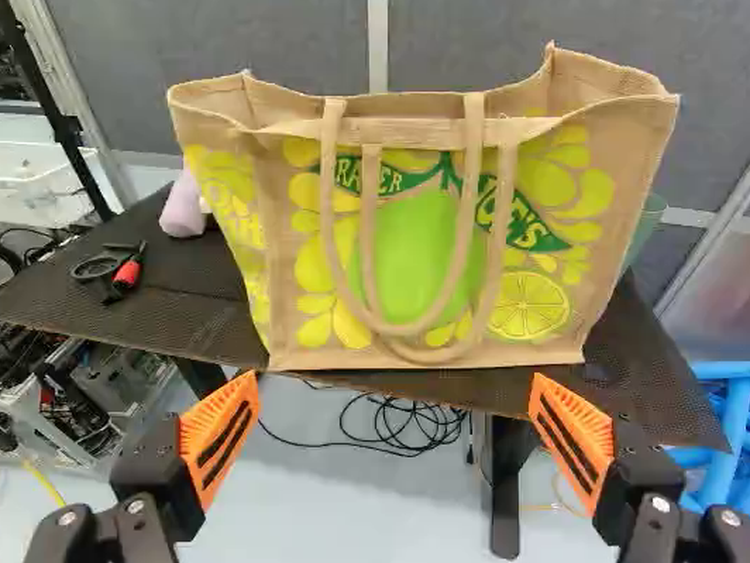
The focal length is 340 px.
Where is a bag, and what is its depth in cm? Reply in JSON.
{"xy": [408, 229], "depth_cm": 42.7}
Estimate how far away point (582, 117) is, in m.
0.30
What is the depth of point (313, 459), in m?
1.02
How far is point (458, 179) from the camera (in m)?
0.40
